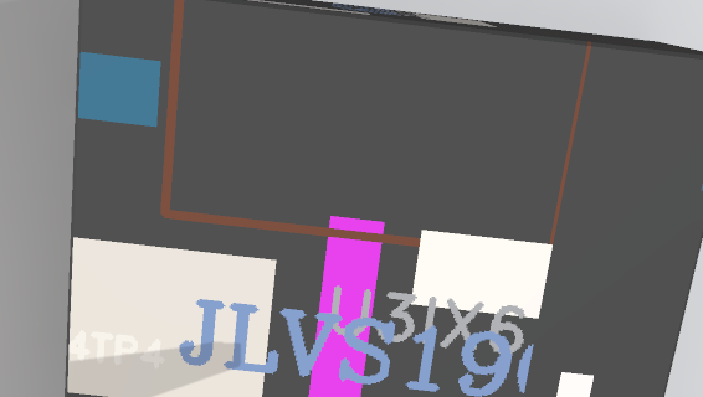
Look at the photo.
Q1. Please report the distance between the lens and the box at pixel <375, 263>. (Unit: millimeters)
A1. 189

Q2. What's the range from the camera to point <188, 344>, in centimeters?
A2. 19.2

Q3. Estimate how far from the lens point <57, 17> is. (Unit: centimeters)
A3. 22.7

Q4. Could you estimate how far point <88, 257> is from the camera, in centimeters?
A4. 18.7

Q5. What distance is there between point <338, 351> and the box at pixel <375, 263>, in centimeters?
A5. 2.1

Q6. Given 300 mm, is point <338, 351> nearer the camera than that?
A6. Yes

